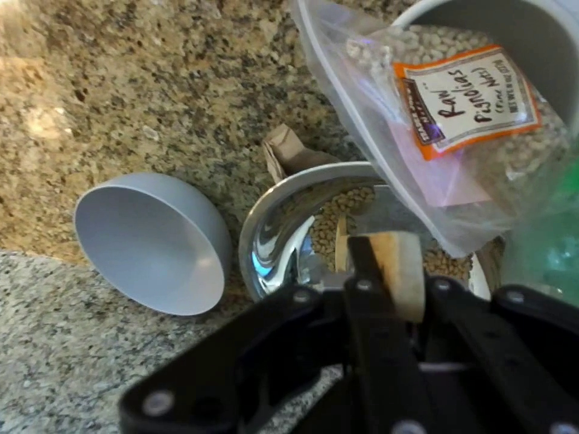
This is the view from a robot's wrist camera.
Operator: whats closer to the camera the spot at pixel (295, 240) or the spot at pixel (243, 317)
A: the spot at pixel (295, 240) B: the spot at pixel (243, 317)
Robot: B
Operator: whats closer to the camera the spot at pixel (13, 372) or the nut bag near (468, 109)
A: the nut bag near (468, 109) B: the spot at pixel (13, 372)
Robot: A
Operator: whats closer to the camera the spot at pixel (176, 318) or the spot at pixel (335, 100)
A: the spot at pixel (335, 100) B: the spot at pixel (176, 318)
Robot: A
